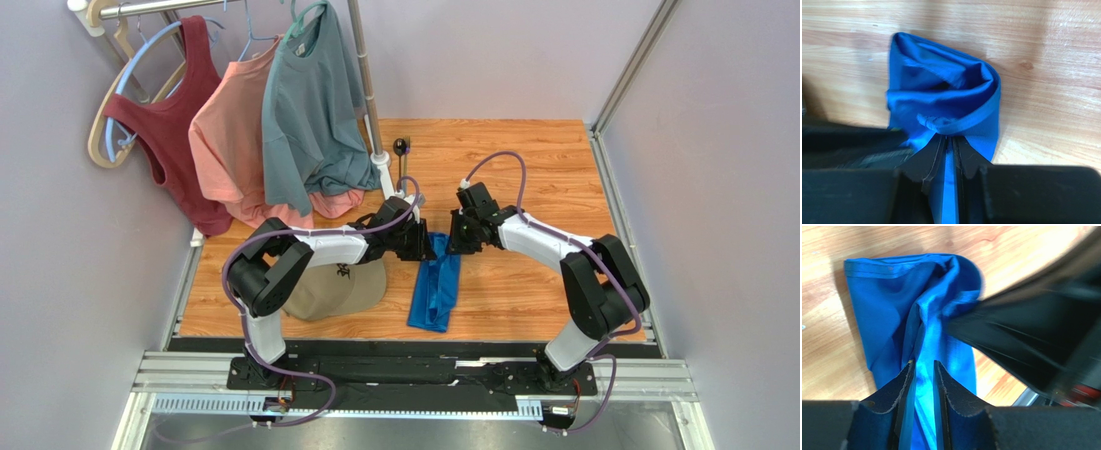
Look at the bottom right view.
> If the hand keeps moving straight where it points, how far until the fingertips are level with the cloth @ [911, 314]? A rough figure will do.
2 centimeters.
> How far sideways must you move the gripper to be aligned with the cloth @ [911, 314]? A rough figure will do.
Left: 1 centimeter.
